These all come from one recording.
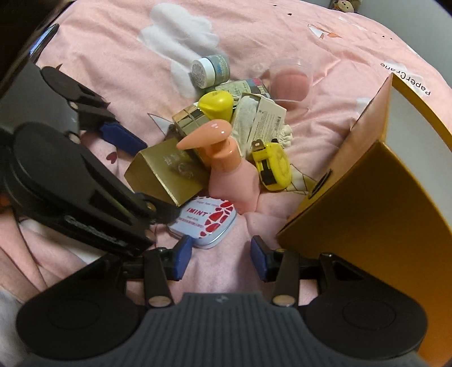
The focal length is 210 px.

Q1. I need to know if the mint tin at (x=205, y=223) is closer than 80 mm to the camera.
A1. No.

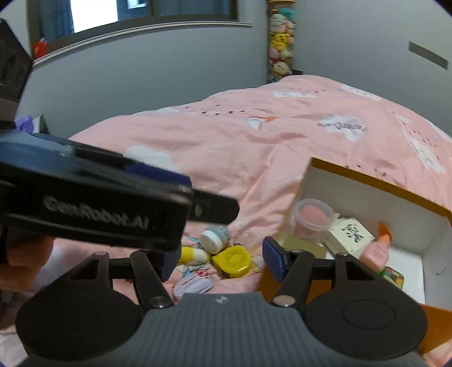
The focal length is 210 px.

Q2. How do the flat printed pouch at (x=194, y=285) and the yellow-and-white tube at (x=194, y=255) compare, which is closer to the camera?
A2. The flat printed pouch.

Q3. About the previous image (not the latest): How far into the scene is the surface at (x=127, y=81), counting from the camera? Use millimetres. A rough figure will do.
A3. Around 183 mm.

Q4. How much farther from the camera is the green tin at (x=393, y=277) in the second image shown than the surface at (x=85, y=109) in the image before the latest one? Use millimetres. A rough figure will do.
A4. 90 mm.

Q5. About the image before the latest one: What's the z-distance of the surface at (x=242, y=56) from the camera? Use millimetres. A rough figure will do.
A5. Around 247 mm.

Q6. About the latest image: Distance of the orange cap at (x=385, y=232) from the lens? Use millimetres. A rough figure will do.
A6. Around 287 mm.

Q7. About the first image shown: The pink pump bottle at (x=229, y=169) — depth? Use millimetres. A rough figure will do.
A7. Around 172 mm.

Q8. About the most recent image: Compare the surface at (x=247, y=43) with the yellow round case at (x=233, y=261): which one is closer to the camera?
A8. The yellow round case at (x=233, y=261).

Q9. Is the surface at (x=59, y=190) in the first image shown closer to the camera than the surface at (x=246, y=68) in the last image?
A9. Yes.

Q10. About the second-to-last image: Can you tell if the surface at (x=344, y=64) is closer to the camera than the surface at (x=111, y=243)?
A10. No.

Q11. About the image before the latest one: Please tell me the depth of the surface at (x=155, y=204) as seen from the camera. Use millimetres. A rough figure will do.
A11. Around 140 mm.

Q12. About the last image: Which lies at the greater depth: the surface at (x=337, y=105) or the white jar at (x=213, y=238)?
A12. The surface at (x=337, y=105).

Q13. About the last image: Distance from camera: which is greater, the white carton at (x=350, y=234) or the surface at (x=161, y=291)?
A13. The white carton at (x=350, y=234).

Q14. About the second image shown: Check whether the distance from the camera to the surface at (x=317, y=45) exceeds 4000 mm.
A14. No.

